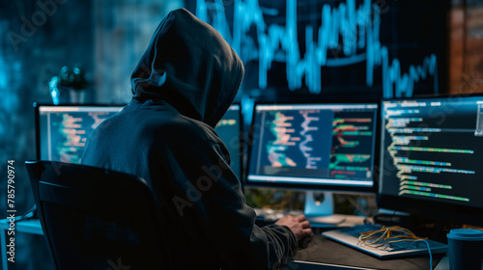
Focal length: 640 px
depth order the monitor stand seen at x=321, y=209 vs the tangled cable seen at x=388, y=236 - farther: The monitor stand.
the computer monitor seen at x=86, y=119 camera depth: 8 feet.
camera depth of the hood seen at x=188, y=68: 5 feet.
